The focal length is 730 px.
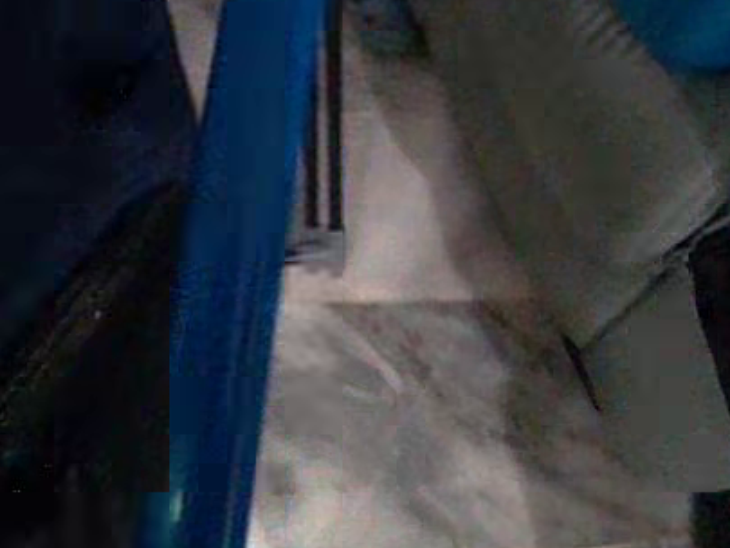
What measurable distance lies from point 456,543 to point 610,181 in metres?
0.394

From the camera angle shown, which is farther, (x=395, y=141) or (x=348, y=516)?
(x=395, y=141)

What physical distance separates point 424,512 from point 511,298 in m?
0.280

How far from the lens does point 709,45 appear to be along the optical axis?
1.604 feet

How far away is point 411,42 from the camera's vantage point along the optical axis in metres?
1.054

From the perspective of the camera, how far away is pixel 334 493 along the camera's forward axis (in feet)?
2.472

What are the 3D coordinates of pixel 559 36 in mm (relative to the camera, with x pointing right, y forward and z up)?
(177, 639, 215)

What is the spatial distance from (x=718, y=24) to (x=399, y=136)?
1.806 feet

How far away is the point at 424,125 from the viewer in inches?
39.51

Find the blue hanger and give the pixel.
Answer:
(247, 199)

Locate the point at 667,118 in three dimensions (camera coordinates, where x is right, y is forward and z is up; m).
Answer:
(0.231, 0.537, 0.119)

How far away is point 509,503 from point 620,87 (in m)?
0.444

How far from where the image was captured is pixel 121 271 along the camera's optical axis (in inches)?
3.04

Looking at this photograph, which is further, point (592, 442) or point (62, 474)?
point (592, 442)

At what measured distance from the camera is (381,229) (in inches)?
35.92

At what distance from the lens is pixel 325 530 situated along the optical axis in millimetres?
734

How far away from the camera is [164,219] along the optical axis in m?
0.088

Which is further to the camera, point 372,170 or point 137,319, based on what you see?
point 372,170
